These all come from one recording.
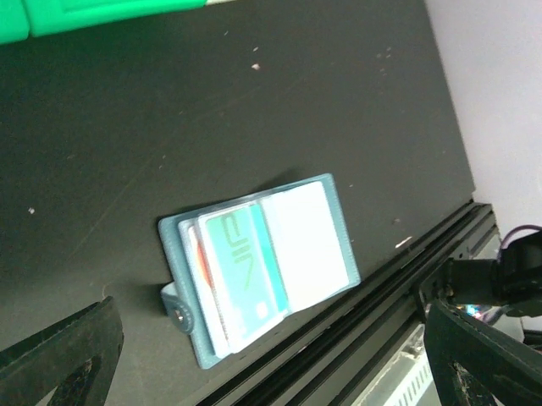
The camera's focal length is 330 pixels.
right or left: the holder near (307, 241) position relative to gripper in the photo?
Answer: right
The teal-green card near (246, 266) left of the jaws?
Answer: yes
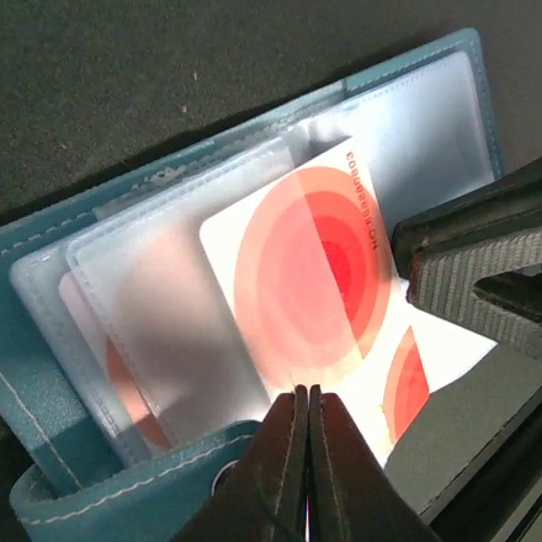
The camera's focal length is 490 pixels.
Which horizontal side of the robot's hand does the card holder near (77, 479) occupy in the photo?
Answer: left
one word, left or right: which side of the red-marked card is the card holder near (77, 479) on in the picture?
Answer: left
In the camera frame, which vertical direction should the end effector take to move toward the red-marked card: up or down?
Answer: up
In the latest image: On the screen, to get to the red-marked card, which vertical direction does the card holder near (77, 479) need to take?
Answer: up
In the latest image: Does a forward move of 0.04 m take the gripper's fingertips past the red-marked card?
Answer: yes
